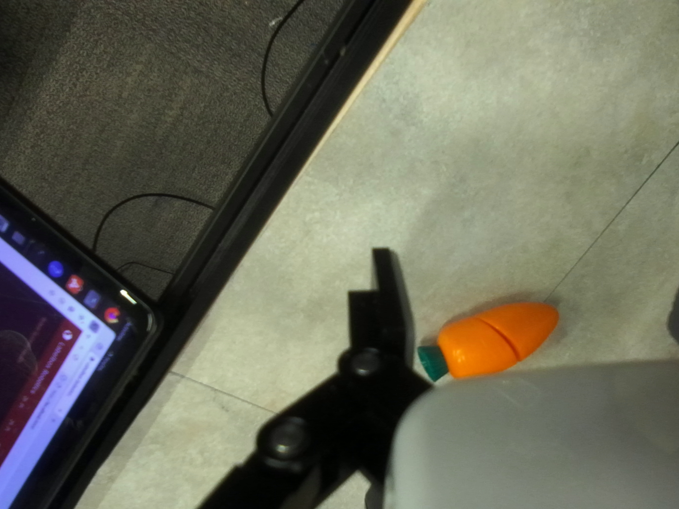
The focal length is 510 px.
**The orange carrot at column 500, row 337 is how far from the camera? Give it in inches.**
10.5 in

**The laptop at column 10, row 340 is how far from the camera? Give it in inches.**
9.8 in

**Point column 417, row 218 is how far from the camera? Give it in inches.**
10.3 in

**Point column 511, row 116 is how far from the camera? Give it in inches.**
9.8 in

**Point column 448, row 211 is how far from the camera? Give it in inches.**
10.3 in

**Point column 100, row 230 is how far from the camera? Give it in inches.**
41.5 in

